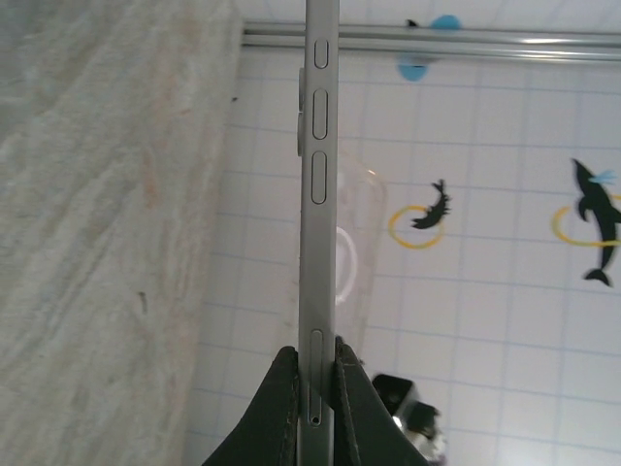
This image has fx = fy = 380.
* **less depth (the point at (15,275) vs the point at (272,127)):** The point at (15,275)
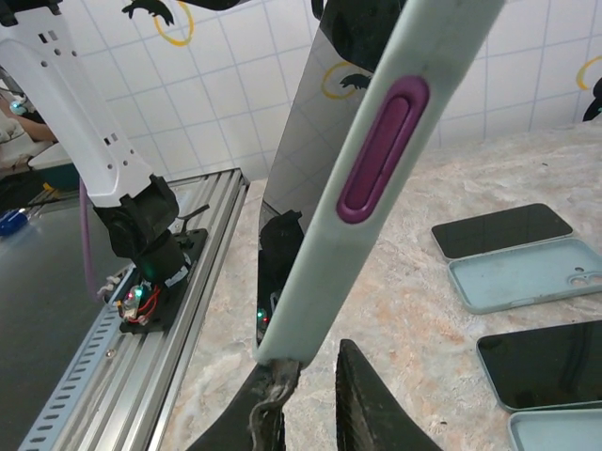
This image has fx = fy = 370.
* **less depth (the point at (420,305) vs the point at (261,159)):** The point at (420,305)
